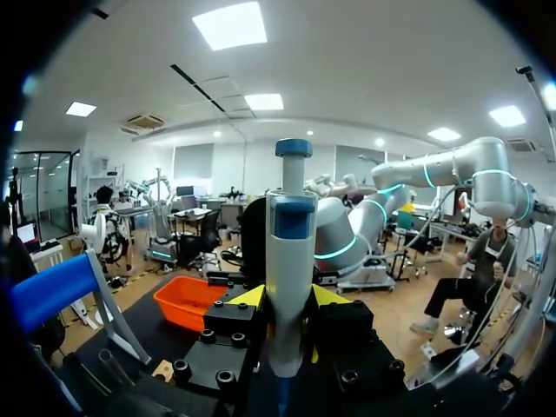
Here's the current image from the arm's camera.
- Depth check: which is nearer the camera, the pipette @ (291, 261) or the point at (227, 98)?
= pipette @ (291, 261)
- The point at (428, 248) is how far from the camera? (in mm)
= 2182
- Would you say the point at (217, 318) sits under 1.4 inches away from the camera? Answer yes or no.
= no
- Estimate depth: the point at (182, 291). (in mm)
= 512
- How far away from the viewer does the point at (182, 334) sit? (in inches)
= 14
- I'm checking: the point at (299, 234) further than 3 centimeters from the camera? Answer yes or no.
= yes
